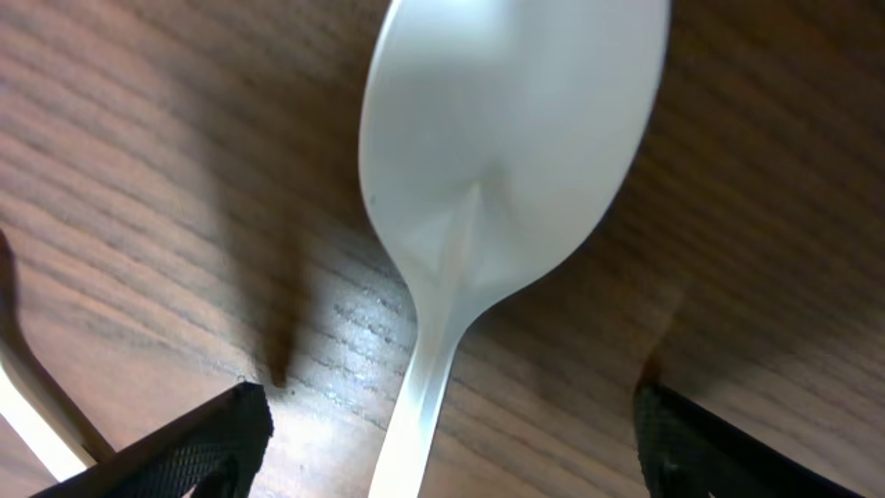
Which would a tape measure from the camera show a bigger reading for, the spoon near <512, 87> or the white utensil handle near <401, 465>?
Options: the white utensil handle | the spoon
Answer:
the white utensil handle
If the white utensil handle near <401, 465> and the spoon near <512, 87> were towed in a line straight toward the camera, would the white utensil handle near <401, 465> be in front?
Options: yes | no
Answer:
no
